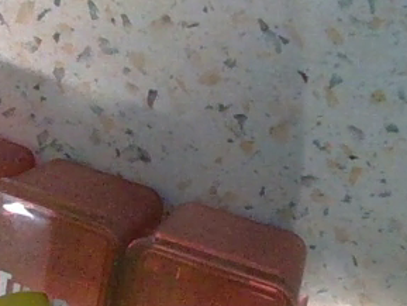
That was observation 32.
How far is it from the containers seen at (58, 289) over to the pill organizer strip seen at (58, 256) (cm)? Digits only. 0.6
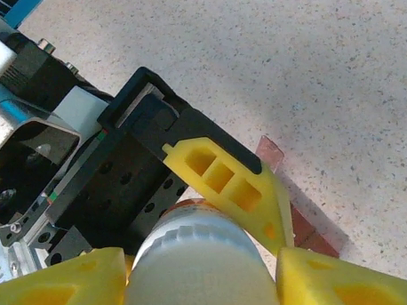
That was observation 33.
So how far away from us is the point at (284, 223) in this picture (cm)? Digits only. 13.5
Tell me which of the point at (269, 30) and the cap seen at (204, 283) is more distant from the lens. point at (269, 30)
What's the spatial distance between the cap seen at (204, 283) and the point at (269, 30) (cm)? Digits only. 35.5
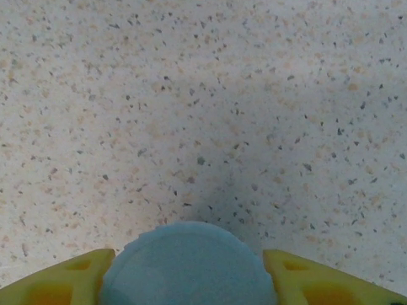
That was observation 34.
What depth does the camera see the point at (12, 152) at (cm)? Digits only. 15.8
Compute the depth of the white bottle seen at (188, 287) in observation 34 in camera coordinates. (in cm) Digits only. 7.2
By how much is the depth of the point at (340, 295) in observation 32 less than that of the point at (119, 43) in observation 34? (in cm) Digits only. 5.8
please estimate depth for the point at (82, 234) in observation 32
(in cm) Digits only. 9.0
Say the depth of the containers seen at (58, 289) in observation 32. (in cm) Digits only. 9.4
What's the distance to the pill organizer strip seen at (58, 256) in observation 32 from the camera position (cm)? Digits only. 9.2
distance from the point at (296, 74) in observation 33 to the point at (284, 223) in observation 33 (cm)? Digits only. 26.3
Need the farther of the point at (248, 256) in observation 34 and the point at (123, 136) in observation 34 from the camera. point at (123, 136) in observation 34
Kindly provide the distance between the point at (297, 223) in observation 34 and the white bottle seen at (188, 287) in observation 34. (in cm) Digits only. 9.5
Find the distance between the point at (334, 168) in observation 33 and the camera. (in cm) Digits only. 33.0
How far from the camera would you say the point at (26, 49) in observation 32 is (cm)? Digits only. 11.2
